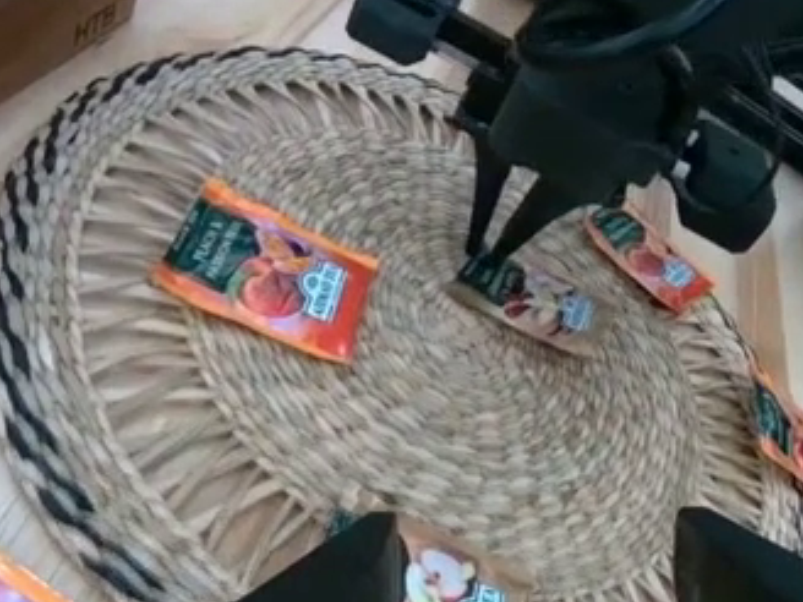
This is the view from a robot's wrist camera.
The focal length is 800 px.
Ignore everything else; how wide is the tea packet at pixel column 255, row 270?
Approx. 2.9 in
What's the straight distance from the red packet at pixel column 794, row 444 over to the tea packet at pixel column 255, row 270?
Approx. 11.3 in
